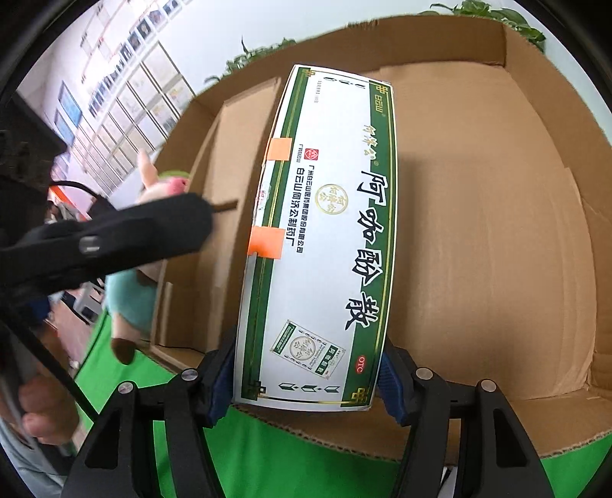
(1) Which is the closer of the two, the spot at <421, 358> or the spot at <356, 245>?
Solution: The spot at <356, 245> sits closer.
(2) Looking at this photo, what's the depth of the spot at <161, 135> in centimetres? No need to be exact.
Solution: Roughly 128 cm from the viewpoint.
(3) Which is the far one, the spot at <479, 187> or the spot at <367, 140>?
Solution: That's the spot at <479, 187>.
(4) What's the distance to the spot at <202, 316> from the camera position in centimetres? No need to be exact.
Solution: About 17 cm from the camera.
(5) Distance of the spot at <442, 193> from the lens in centimetres? No need to be exact.
Solution: Roughly 15 cm.
(6) Q: distance between the spot at <161, 135> and the spot at <202, 316> in centimetres? No need to be exact.
Solution: Best guess: 178 cm.
